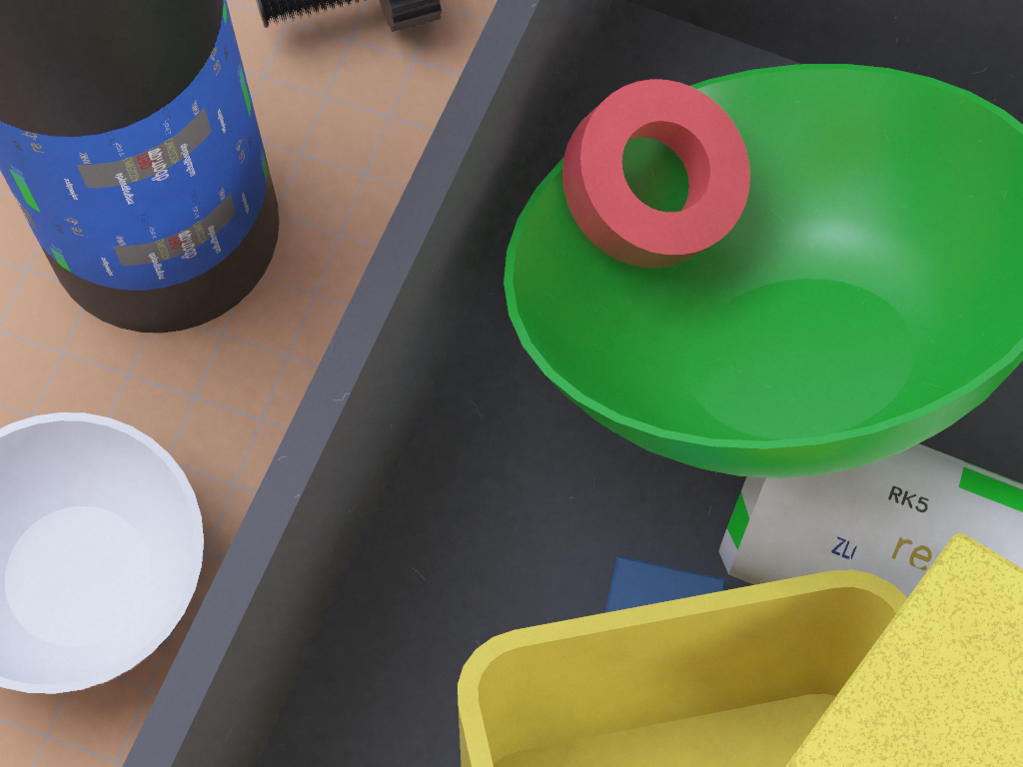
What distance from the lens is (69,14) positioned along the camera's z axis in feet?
1.781

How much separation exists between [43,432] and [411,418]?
0.128 metres

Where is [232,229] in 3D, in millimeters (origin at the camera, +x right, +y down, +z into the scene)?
(-97, -54, 703)

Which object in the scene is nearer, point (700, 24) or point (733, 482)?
point (733, 482)

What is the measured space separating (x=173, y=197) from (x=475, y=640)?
18.5 cm

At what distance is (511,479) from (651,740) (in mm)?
112

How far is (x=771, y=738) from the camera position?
26.27 inches

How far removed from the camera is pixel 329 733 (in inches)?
27.25

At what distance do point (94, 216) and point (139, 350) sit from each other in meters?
0.100

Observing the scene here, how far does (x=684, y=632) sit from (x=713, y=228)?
143mm

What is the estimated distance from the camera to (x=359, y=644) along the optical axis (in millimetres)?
703

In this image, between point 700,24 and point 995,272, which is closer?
point 995,272

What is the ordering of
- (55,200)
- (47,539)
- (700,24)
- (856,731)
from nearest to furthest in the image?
(856,731) < (55,200) < (47,539) < (700,24)

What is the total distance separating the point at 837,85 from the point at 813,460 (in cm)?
17.0

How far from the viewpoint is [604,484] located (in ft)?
2.374

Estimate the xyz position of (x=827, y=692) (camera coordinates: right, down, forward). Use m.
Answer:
(0.106, 0.104, 0.676)

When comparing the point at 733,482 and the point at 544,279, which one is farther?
the point at 733,482

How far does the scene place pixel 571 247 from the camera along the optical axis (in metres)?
0.691

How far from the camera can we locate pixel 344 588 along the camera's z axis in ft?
2.330

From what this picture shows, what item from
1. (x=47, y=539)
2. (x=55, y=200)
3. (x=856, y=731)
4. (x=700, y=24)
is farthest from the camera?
(x=700, y=24)

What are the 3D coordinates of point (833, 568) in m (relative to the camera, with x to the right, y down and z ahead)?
(0.105, 0.060, 0.657)

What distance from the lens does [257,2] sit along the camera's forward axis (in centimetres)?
76.9

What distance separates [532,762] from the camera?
0.662 meters
